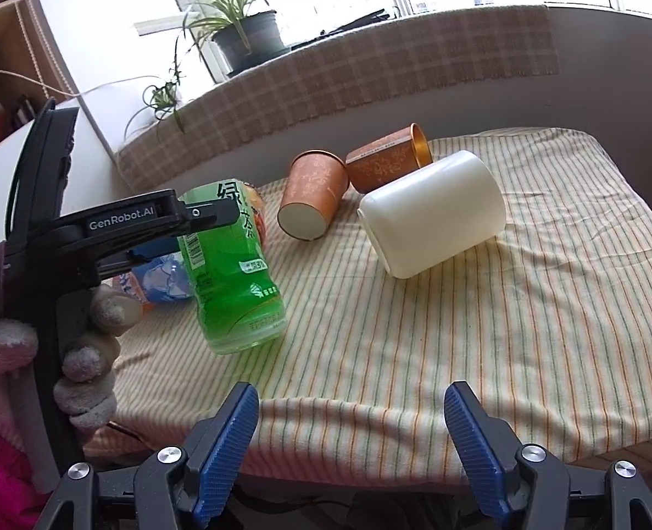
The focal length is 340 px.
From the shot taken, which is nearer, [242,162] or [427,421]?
[427,421]

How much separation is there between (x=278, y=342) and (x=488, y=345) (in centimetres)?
15.7

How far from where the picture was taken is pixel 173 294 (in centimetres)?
34.4

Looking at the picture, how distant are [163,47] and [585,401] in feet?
4.57

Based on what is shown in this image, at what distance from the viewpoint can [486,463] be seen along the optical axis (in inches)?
2.61

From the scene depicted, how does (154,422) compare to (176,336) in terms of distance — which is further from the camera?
(176,336)

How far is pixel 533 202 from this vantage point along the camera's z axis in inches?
10.60

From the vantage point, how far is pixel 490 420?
3.20 inches

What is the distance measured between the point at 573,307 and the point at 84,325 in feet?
0.98

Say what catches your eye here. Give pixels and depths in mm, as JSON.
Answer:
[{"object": "white cup", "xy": [433, 214], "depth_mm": 219}, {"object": "striped tablecloth", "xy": [551, 318], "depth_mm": 178}]

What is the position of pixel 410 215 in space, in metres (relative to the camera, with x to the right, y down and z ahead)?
(0.056, -0.034, 0.220)

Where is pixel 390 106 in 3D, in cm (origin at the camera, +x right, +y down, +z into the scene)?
(10.3, -26.7, 51.7)

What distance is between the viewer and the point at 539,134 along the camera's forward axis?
13.89 inches

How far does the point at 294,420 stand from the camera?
195 mm

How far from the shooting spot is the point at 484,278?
0.23 m

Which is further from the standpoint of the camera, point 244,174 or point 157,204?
point 244,174

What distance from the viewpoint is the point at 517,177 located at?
303mm

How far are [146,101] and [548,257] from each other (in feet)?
3.22
